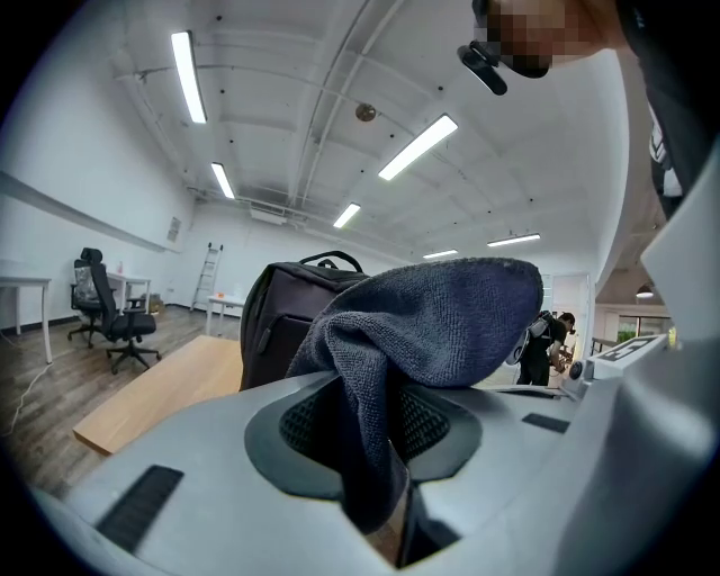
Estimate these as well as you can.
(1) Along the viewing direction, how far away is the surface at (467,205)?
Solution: I'd estimate 3.47 m.
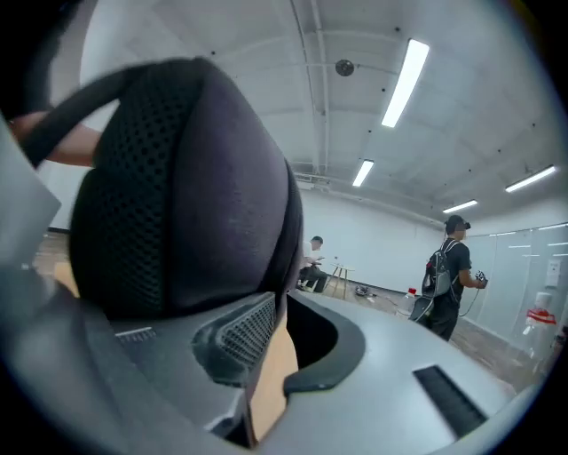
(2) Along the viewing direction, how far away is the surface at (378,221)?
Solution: I'd estimate 3.82 m.
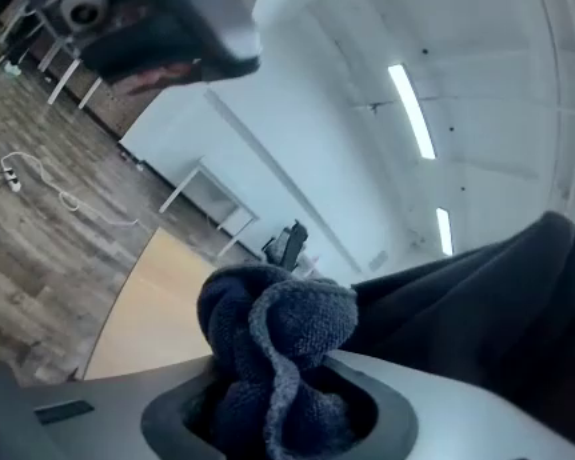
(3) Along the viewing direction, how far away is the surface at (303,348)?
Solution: I'd estimate 0.07 m.
